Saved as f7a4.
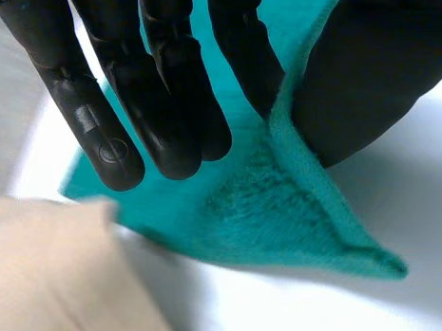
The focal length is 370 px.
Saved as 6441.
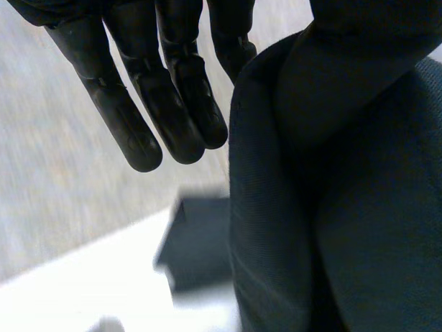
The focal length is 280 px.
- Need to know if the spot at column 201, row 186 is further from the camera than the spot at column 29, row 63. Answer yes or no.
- yes
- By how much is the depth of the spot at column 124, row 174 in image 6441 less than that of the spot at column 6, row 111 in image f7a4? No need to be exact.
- 0.09 m
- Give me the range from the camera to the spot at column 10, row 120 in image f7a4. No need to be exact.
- 0.65 m
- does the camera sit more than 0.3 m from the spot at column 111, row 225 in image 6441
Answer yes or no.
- yes
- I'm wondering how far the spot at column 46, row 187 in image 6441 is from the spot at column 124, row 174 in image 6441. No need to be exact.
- 0.14 m
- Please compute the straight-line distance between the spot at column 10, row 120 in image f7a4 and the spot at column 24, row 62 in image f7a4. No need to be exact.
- 0.11 m
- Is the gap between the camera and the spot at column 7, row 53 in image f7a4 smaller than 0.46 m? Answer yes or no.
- no
